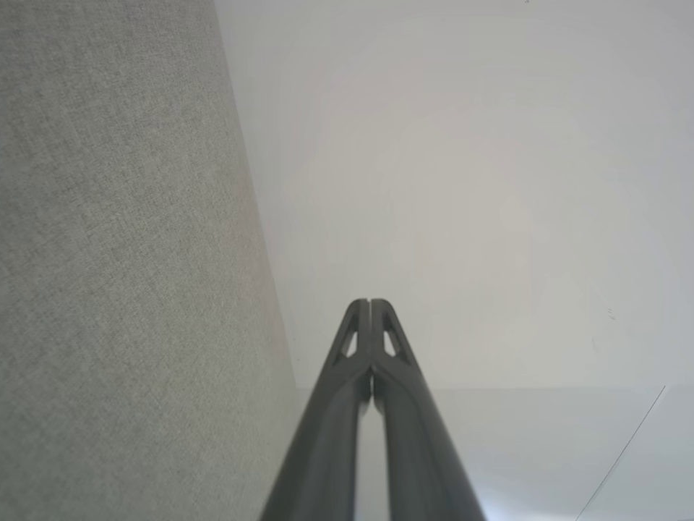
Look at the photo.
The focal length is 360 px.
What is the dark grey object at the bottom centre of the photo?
It is a gripper with two slender fingers.

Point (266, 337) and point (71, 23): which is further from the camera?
Looks like point (266, 337).

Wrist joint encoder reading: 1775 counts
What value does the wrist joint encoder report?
1775 counts

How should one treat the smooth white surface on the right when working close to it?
One should approach it slowly and avoid scraping it, so that its smooth finish is not marked.

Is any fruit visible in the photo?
No, there is no fruit visible in the photo.

